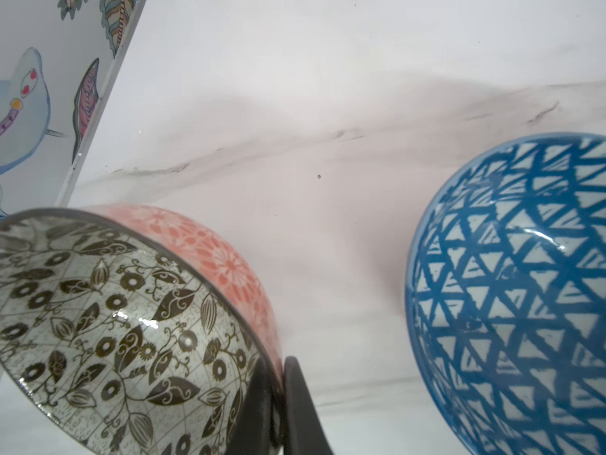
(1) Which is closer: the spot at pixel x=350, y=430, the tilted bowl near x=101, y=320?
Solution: The tilted bowl near x=101, y=320.
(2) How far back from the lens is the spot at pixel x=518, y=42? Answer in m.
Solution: 0.175 m.
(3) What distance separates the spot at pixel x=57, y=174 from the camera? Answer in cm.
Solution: 19.9 cm.
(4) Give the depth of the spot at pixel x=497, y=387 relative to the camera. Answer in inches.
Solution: 5.1 in.
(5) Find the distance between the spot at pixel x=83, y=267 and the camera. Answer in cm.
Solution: 10.7 cm.
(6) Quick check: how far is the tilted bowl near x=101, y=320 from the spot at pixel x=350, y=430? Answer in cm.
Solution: 13.5 cm.
